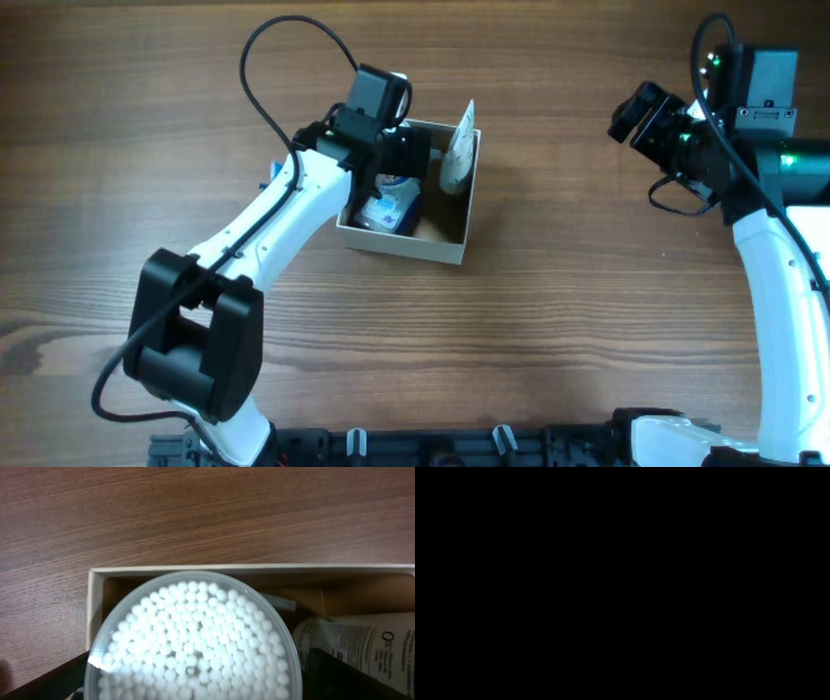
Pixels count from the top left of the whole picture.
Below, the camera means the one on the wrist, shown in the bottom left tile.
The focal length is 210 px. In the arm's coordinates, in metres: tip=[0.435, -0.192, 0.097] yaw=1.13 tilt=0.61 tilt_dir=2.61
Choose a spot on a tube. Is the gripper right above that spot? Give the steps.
Tube: at (361, 641)
Going straight down, the gripper lands at: (206, 658)
Gap right in the picture ≈ 0.084 m
Gap up in the picture ≈ 0.007 m
Picture right, in the arm's axes = (cos(yaw), sin(yaw)) = (cos(1.13), sin(1.13)) = (0.427, 0.904)
Picture up, in the arm's axes = (-sin(yaw), cos(yaw)) = (-0.904, 0.427)
Move = gap right * picture right + gap up * picture up = 0.084 * (0.427, 0.904) + 0.007 * (-0.904, 0.427) = (0.030, 0.079) m
Goal = tip + move = (0.435, -0.192) + (0.030, 0.079) = (0.465, -0.113) m
Length of the move = sqrt(0.030^2 + 0.079^2) = 0.085 m
Lined up (within 0.02 m)? 0.085 >= 0.02, so no
